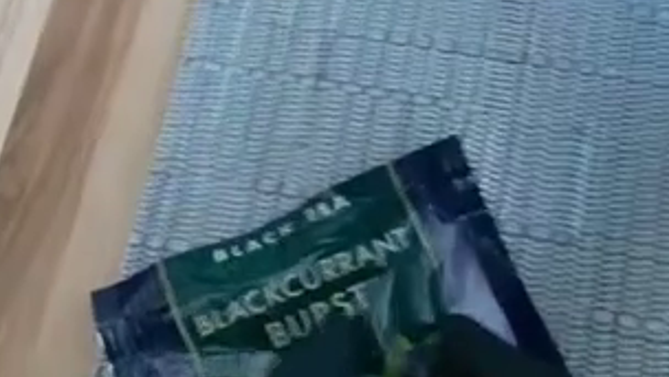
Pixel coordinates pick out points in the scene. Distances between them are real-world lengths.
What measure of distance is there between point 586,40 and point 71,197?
0.098 m

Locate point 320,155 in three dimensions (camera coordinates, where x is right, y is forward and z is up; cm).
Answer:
(-0.2, 12.8, 0.6)

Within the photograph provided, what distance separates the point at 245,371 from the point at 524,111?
0.067 m

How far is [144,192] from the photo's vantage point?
5.03 inches

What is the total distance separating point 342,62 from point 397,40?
0.011m

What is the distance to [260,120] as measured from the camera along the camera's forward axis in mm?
131

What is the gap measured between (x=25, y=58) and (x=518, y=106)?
0.092 metres

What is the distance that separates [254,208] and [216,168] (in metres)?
0.010

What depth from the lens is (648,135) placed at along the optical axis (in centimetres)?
12.7

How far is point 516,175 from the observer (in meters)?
0.126

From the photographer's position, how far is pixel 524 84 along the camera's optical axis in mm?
130

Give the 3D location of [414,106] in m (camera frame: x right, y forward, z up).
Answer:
(0.015, 0.130, 0.015)

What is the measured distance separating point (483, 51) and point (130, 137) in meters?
0.066

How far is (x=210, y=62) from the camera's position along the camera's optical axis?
0.441 ft

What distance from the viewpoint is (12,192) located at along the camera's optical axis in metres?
0.129

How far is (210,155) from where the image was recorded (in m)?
0.130

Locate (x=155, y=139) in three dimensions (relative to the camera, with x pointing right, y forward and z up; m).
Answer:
(-0.032, 0.131, 0.009)

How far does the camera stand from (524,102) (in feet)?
0.425
